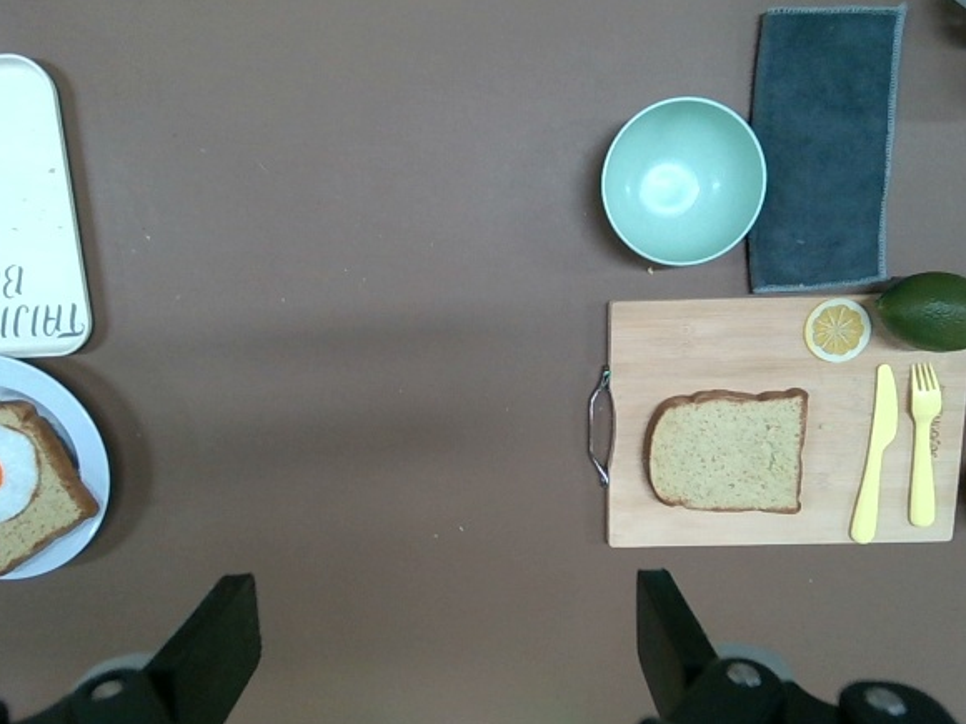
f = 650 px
Question: the lemon slice, width
1) 4.6 inches
2) 9.2 inches
3) 18.4 inches
4) 2.3 inches
Answer: 4

Question: Taking depth into account, what's the distance between the lemon slice at pixel (838, 327) and the yellow knife at pixel (885, 406)?
1) 6.8 inches
2) 3.5 inches
Answer: 2

